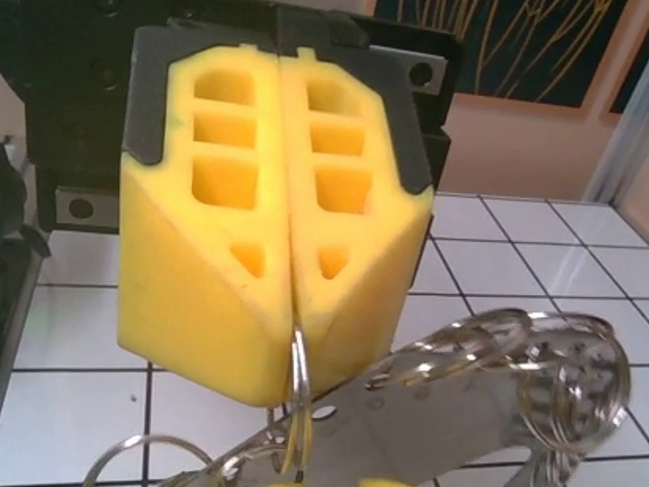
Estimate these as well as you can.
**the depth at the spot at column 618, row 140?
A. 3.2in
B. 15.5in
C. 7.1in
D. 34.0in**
D

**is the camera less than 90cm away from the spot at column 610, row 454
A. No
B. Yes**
B

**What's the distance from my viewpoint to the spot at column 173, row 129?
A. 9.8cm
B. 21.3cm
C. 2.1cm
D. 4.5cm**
A

